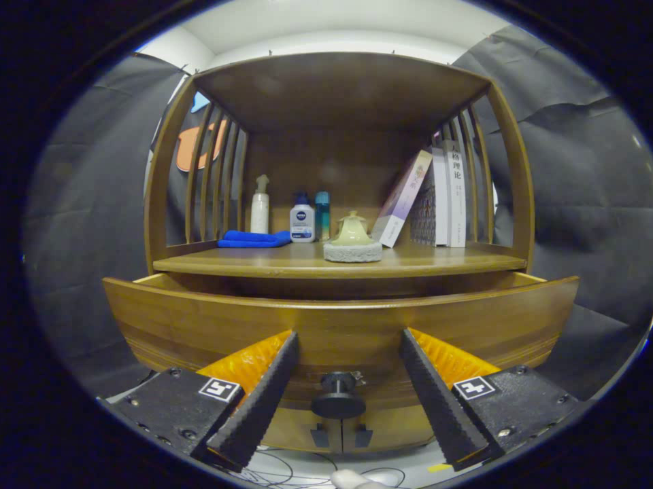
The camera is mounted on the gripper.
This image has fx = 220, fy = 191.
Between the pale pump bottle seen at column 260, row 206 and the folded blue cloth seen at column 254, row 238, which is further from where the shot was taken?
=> pale pump bottle
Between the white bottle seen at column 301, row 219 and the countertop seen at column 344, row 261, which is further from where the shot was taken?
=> white bottle
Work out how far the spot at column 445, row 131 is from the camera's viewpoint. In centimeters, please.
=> 40.7
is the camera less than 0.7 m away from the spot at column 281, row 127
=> yes
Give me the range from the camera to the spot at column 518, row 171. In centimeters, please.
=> 20.6
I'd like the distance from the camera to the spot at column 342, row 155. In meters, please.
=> 0.544
